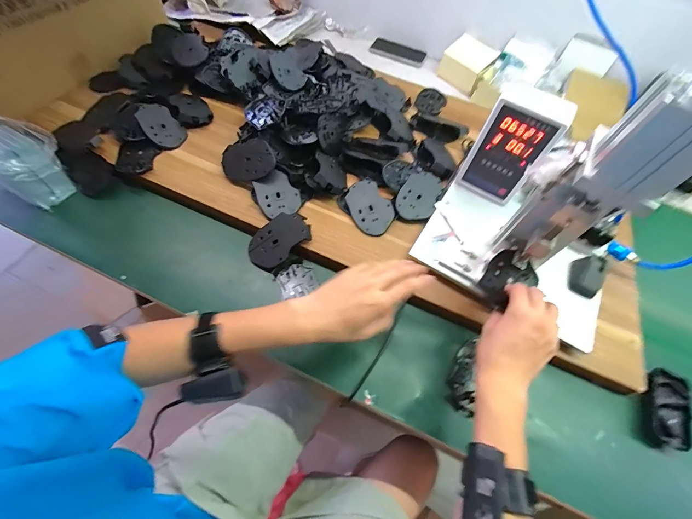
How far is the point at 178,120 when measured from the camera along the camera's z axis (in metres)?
0.64

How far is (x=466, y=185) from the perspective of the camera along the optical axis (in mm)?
616

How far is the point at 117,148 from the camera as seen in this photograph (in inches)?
23.99

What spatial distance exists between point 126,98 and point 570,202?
31.78 inches

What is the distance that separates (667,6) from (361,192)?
0.79m

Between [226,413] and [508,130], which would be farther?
[226,413]

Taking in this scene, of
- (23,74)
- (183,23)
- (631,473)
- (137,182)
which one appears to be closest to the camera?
(631,473)

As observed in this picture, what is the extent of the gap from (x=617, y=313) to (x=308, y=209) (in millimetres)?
560

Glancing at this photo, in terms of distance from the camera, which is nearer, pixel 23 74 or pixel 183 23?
pixel 23 74

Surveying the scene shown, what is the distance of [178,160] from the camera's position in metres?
0.60

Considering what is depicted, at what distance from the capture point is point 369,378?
460 mm

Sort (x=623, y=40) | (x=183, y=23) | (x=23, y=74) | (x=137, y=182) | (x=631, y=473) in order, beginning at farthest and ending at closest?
(x=183, y=23) > (x=623, y=40) > (x=23, y=74) > (x=137, y=182) > (x=631, y=473)

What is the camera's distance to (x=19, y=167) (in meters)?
0.49

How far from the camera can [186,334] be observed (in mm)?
354

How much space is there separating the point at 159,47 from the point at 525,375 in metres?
0.95

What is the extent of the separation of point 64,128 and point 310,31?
27.27 inches

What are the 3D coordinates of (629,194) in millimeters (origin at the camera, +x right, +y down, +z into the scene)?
(273, -63, 299)

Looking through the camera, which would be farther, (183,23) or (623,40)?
(183,23)

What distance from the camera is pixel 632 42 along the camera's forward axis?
2.410ft

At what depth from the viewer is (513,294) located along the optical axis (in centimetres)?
39.8

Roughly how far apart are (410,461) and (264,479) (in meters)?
0.26

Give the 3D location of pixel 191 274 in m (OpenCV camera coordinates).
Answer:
(-0.274, 0.027, 0.552)

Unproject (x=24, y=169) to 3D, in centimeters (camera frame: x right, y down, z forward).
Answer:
(-52.0, -14.5, 50.3)
